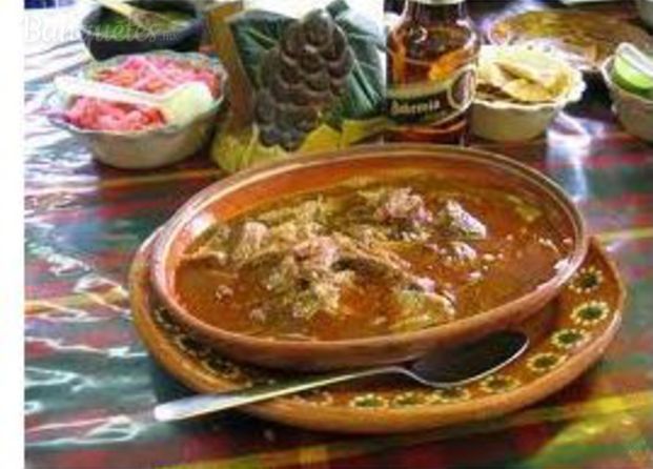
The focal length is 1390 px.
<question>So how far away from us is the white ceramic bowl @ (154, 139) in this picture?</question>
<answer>87.4 cm.</answer>
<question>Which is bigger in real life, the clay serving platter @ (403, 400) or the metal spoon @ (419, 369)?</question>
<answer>The clay serving platter.</answer>
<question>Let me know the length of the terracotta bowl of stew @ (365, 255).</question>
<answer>23.3 cm.</answer>
